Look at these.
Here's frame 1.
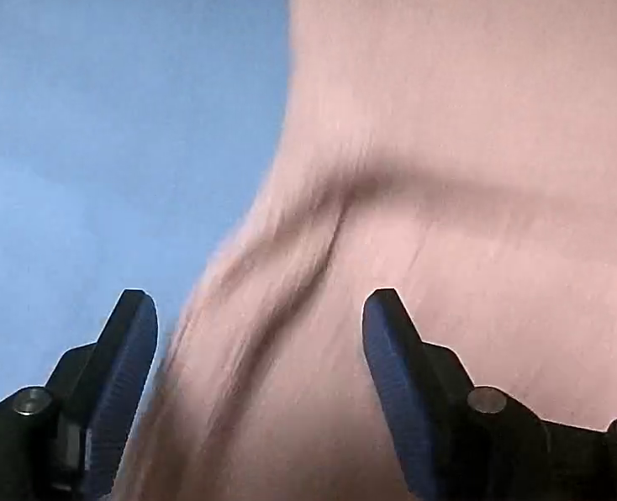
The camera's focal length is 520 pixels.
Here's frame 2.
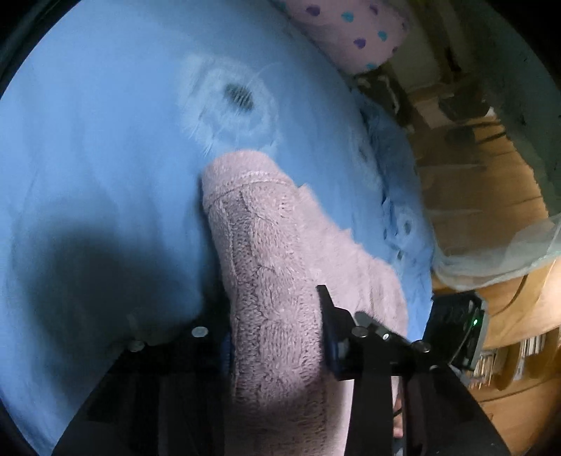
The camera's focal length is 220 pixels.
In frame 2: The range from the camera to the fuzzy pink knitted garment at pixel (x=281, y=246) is 99 mm.
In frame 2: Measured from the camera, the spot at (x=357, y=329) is 77 mm away.
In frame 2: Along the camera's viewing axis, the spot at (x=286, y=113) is 240 mm out.
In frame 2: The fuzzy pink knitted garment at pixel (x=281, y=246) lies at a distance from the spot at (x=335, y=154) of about 287 mm.
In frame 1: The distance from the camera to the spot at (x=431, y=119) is 173 mm.
